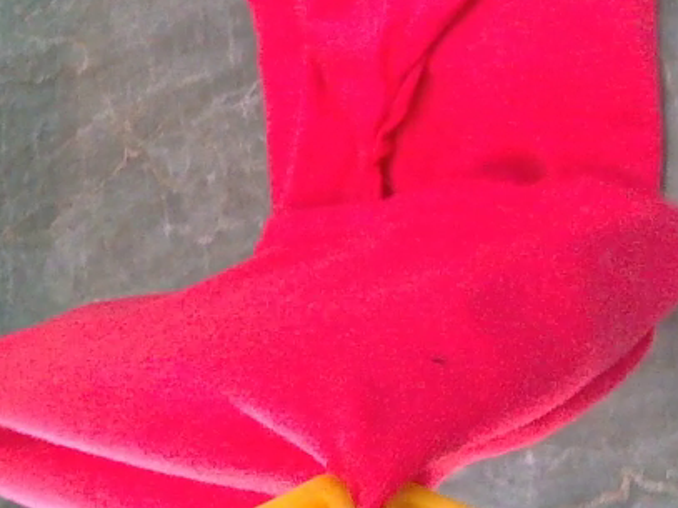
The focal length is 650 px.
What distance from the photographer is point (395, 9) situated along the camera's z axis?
9.56 inches

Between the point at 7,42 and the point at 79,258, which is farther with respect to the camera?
the point at 7,42

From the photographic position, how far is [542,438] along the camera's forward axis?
0.732 feet

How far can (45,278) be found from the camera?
40.1cm

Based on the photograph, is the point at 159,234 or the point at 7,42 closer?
the point at 159,234

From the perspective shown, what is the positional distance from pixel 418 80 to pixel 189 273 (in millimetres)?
156

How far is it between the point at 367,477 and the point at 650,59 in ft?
0.594

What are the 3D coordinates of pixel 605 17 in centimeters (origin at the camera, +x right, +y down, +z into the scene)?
(8.8, -7.8, 21.1)

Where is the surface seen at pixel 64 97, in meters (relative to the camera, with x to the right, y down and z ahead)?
(-0.163, -0.093, 0.393)

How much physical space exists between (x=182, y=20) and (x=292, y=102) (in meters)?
0.097

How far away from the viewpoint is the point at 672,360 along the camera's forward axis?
0.204 metres

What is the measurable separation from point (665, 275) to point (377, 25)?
0.136m

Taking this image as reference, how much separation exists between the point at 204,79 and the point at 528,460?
0.231 meters

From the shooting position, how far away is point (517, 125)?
0.225m

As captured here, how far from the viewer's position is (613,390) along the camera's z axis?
0.703 feet

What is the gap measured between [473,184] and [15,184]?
0.316 m

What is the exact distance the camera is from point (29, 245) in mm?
412

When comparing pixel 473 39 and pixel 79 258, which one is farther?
pixel 79 258

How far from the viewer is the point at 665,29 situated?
20.7cm

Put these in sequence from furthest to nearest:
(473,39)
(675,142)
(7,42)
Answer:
1. (7,42)
2. (473,39)
3. (675,142)

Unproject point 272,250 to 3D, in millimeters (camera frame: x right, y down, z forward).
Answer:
(-27, -1, 266)

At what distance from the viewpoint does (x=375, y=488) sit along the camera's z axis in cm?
8.2

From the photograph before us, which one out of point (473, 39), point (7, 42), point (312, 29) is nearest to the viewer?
point (473, 39)
